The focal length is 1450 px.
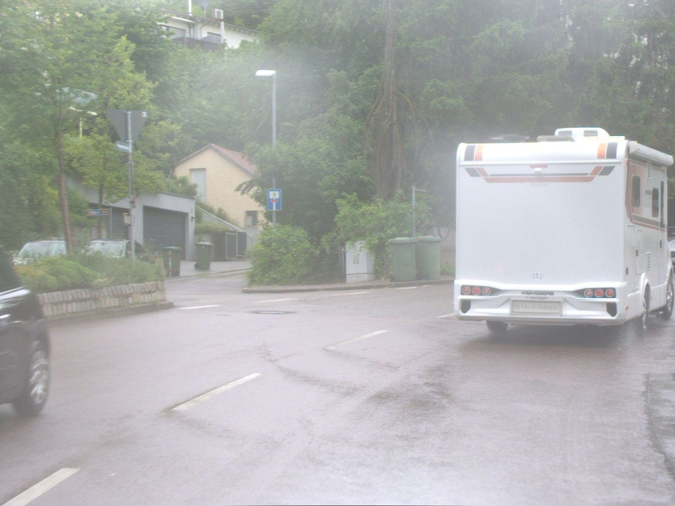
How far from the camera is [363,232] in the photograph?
122 feet

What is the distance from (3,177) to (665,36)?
2204 cm

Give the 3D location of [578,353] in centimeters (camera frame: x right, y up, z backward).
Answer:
(296, -123, -1778)

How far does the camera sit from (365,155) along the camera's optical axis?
41.1m

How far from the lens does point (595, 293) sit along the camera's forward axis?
688 inches

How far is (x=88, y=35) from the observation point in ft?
80.2

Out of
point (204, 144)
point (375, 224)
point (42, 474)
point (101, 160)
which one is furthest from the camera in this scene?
point (204, 144)

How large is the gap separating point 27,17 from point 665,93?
2961cm

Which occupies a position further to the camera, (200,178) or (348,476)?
(200,178)

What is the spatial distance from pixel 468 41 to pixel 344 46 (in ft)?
56.7

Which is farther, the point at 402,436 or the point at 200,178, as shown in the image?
the point at 200,178

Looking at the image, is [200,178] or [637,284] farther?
[200,178]

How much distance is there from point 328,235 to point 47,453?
32729 mm

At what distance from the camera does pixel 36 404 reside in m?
11.1

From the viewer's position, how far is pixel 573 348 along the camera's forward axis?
1796cm

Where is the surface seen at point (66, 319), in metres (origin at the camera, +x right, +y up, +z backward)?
(-3.90, -0.95, -20.80)

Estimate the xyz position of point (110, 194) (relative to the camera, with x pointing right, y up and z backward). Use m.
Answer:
(-8.87, 2.26, -56.45)

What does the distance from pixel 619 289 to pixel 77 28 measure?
36.5 ft

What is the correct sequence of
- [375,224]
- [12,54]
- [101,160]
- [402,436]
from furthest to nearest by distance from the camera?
[101,160] > [375,224] > [12,54] > [402,436]

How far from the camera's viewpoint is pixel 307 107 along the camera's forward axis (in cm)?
5994

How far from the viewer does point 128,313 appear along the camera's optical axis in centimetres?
2298

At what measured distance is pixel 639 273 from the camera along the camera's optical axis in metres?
17.5

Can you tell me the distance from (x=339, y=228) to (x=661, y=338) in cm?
2215
